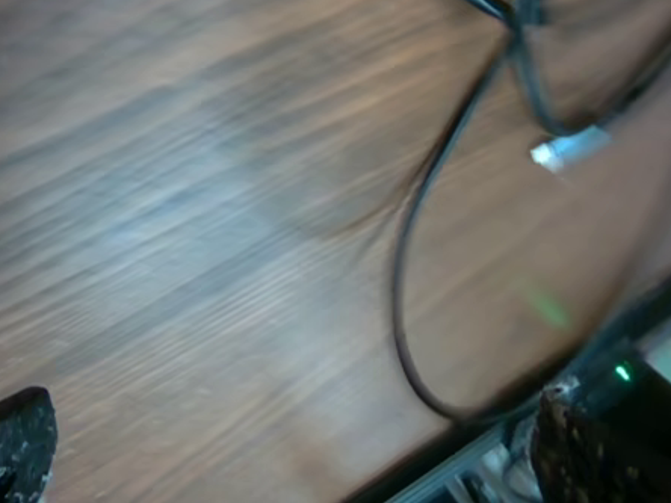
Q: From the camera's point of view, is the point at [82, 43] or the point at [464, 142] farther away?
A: point at [464, 142]
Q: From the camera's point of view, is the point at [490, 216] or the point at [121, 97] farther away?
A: point at [490, 216]
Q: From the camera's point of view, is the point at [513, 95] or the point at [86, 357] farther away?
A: point at [513, 95]
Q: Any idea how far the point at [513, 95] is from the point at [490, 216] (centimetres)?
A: 6.3
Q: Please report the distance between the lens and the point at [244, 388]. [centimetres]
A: 21.7
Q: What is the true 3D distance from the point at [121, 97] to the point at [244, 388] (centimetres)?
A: 14.4
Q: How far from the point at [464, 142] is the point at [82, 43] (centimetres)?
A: 13.6
